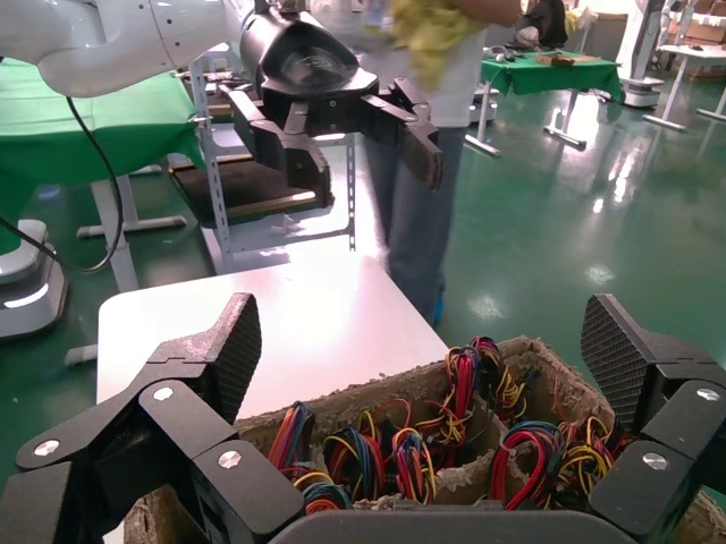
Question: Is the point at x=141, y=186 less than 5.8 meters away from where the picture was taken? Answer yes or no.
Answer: yes

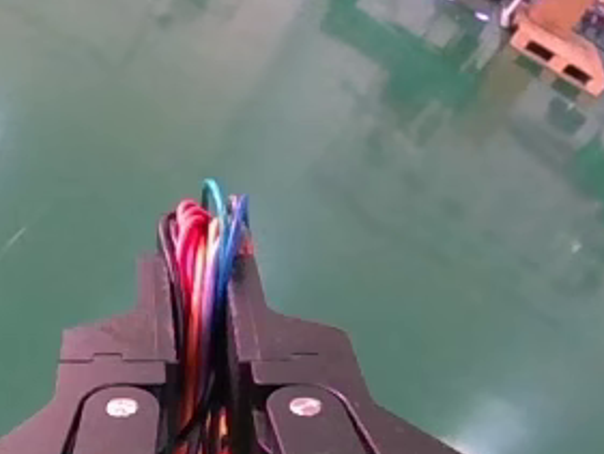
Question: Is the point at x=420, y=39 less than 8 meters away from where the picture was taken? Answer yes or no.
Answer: yes

